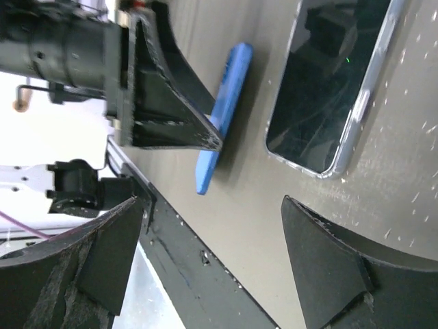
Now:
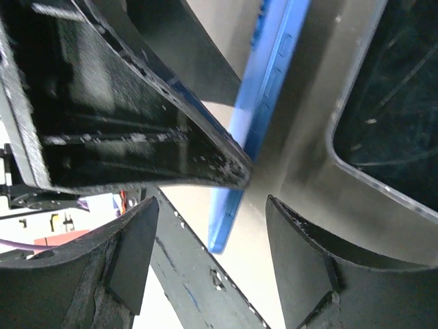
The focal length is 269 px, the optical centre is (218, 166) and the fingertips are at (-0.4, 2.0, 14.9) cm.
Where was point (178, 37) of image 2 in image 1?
[185, 78]
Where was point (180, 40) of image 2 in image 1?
[185, 79]
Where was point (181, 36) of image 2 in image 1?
[186, 78]
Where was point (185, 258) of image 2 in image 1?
[182, 249]
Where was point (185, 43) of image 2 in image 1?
[188, 80]
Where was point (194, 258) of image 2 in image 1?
[189, 247]
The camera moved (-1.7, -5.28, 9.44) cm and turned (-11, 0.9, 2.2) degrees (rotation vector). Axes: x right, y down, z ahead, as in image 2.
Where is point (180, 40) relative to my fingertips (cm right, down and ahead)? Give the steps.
Match in image 1: (185, 79)
Lens distortion: too large to triangulate
Depth ≈ 15.3 cm
Right of the camera = (x - centre x) * depth / focal length = (180 - 218) * 15.3 / 269 = -2.2 cm
Down from the camera = (y - centre y) * depth / focal length = (40 - 166) * 15.3 / 269 = -7.2 cm
Offset = (right, down, depth) - fingertips = (-2.2, -7.2, 15.3) - (-0.4, 2.0, 14.9) = (-1.8, -9.2, 0.4) cm
Between the fingers? no
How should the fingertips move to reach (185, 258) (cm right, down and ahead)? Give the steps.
Match in image 1: (182, 249)
Lens distortion: small
With the camera's turn undone = (182, 249) rotated by (11, -0.9, -2.2) degrees = (181, 196)
Shift in y = 196 - 258 = -62 px
Pixels from centre = 196 - 166 = 30 px
Depth = (focal length * move down - pixels from centre * move ahead) / shift = (269 * (-5.28) - 30 * 9.44) / (-62) = (-1420.32 - 283.2) / (-62) = -1703.52 / (-62) = 27.5 cm
Right of the camera = (x - centre x) * depth / focal length = (185 - 218) * 27.5 / 269 = -3.4 cm
Down from the camera = (y - centre y) * depth / focal length = (258 - 166) * 27.5 / 269 = 9.4 cm
Offset = (right, down, depth) - fingertips = (-3.4, 9.4, 27.5) - (-0.4, 2.0, 14.9) = (-3.0, 7.4, 12.6) cm
Between the fingers? no
